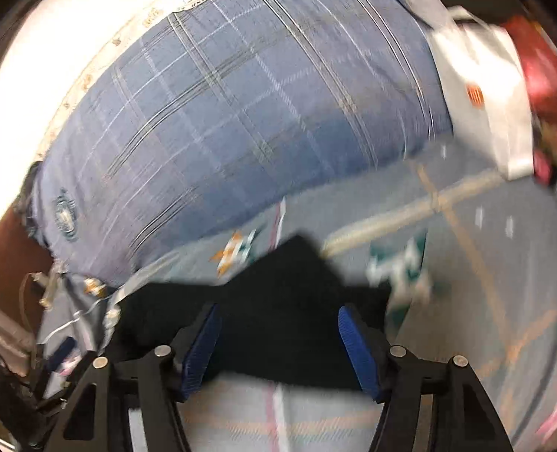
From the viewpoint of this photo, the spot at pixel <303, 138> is 13.2 inches away.
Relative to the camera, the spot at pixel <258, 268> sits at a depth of 12.3 inches.
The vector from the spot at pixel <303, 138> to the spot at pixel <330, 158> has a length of 2.2 inches.
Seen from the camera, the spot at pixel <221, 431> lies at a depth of 7.2 inches.
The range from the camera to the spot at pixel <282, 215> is 15.1 inches.
